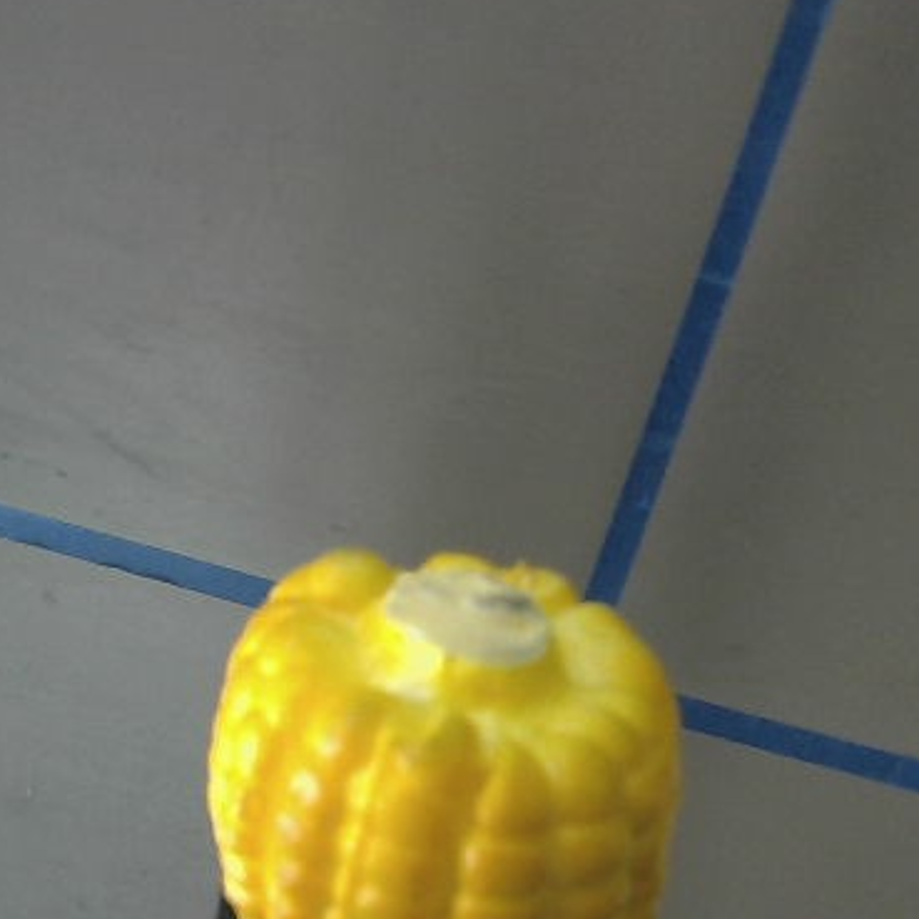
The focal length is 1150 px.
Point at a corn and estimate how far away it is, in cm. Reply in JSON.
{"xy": [442, 768], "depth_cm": 10.0}
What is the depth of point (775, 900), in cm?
35.2
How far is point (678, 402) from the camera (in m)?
0.318
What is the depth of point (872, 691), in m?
0.332
